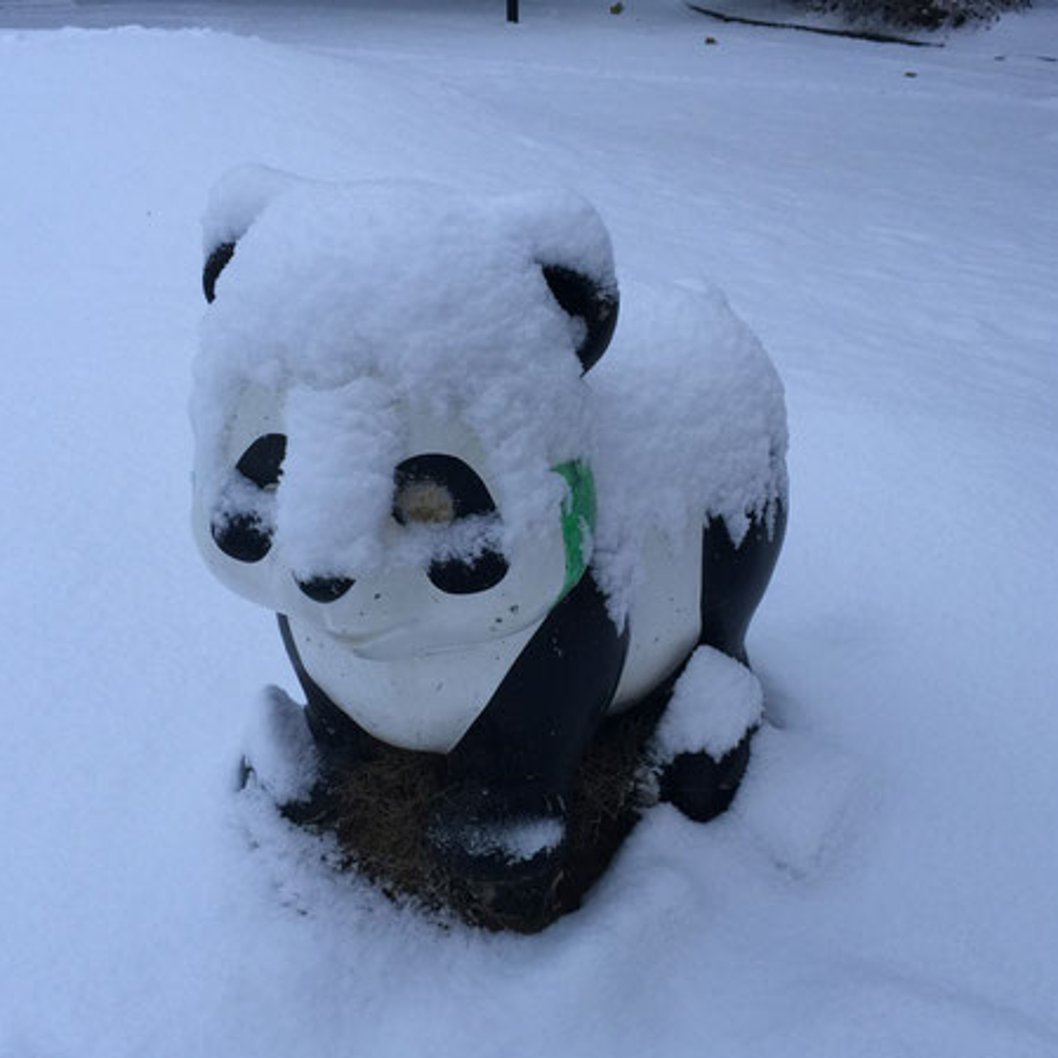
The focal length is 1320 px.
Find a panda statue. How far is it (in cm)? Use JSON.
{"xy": [481, 500], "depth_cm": 135.8}
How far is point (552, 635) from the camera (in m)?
1.544
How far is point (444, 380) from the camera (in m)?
1.339
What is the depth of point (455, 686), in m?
1.567
